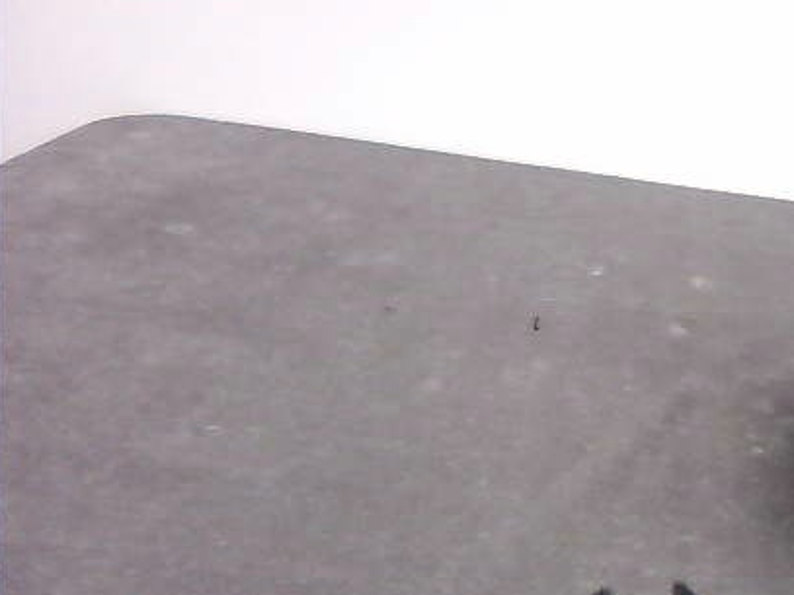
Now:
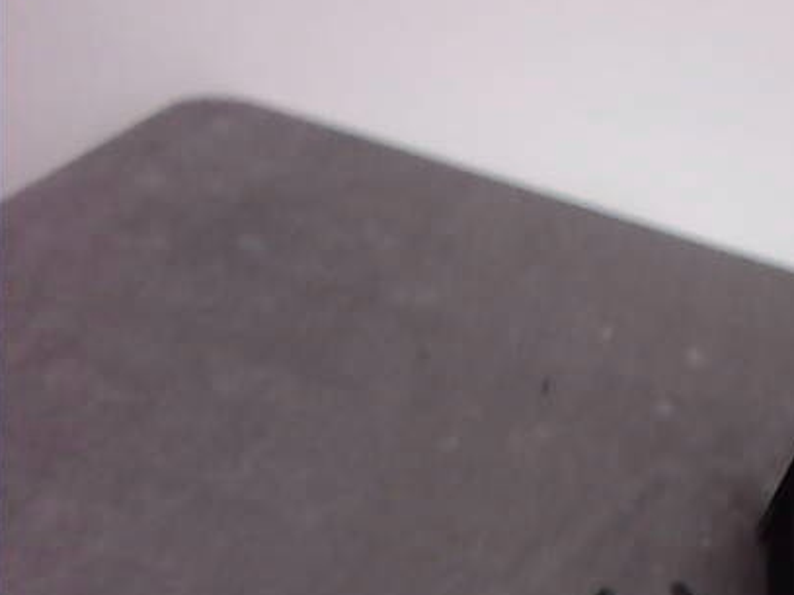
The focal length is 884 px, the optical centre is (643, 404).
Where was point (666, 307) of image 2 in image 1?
[658, 242]
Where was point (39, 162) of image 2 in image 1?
out of view
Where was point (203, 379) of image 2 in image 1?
[126, 353]
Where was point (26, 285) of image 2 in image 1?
out of view
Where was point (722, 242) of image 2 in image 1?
[707, 183]
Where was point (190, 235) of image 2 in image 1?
[107, 227]
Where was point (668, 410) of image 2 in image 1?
[682, 331]
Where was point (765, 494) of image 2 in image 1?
out of view
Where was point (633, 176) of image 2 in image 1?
[597, 125]
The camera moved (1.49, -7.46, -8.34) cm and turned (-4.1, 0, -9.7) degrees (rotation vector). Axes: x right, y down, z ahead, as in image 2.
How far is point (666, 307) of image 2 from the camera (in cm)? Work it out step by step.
Match in image 1: (658, 242)
Lens distortion: small
With the camera's turn undone = (658, 242) rotated by (4.1, 0, 9.7) degrees = (691, 181)
Shift in y = 181 − 307 = -126 px
Pixels from centre = 181 − 404 = -223 px
Depth = (focal length × move down − pixels from centre × move ahead) ÷ shift = (884 × (-7.46) − (-223) × (-8.34)) ÷ (-126) = (-6594.64 − 1859.82) ÷ (-126) = -8454.46 ÷ (-126) = 67.1 cm
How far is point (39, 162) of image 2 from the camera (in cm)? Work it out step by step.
Match in image 1: out of view, so can't triangulate
Estimated depth ≈ 80.7 cm
